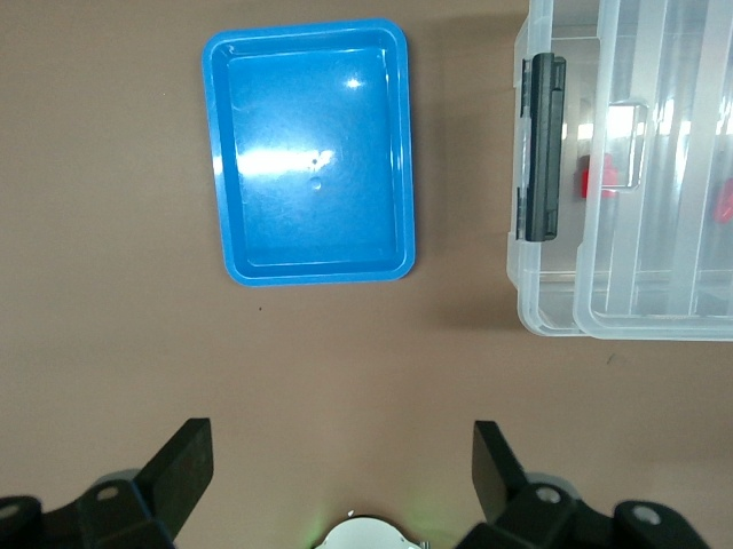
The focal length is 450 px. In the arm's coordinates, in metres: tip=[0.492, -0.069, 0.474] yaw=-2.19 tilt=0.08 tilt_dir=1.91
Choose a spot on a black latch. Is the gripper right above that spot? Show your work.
Black latch: pixel (543, 74)
Where the gripper would land: (378, 273)
Offset right in the picture ~ 0.164 m
Offset up in the picture ~ 0.210 m
Picture right, in the arm's axes = (cos(yaw), sin(yaw)) = (cos(-2.19), sin(-2.19)) = (-0.580, -0.814)
Picture up, in the arm's axes = (-sin(yaw), cos(yaw)) = (0.814, -0.580)
Move = offset right * picture right + offset up * picture up = 0.164 * (-0.580, -0.814) + 0.210 * (0.814, -0.580) = (0.076, -0.255) m
New position = tip + move = (0.492, -0.069) + (0.076, -0.255) = (0.568, -0.324) m
Length of the move = sqrt(0.076**2 + (-0.255)**2) = 0.266 m
Lined up (within 0.02 m)? 0.266 >= 0.02, so no
